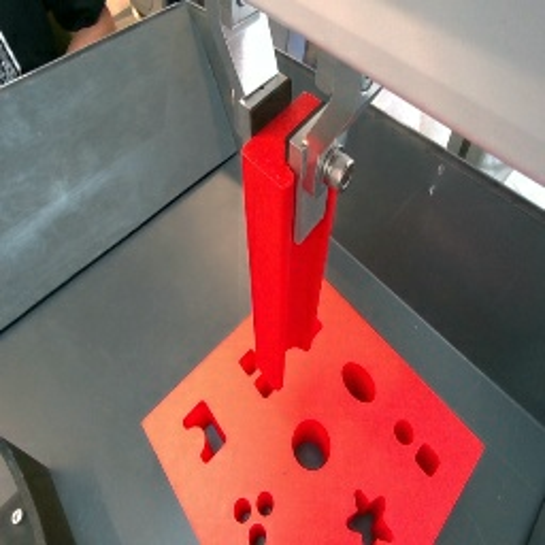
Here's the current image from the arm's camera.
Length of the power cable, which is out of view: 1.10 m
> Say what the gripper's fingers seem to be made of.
They seem to be made of metal.
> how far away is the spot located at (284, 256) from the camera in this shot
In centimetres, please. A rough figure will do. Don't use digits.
Fifteen centimetres.
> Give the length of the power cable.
1.10 m
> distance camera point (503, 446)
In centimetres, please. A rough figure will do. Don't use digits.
Thirty-five centimetres.
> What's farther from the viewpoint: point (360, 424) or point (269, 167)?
Point (360, 424).
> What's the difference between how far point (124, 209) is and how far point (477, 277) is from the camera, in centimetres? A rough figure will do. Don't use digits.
Fifteen centimetres.
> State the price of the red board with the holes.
Can't tell from the photo.
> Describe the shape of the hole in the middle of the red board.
It is round.
